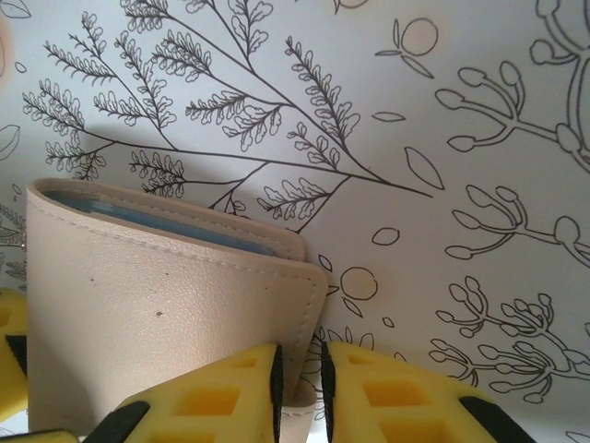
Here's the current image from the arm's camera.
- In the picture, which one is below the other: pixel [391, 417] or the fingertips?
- pixel [391, 417]
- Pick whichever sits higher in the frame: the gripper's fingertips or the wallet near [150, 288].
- the wallet near [150, 288]
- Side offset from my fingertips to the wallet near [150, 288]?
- 3.6 centimeters left
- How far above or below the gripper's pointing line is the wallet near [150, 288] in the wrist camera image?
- 2.1 centimeters up
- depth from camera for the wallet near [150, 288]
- 8.5 centimeters
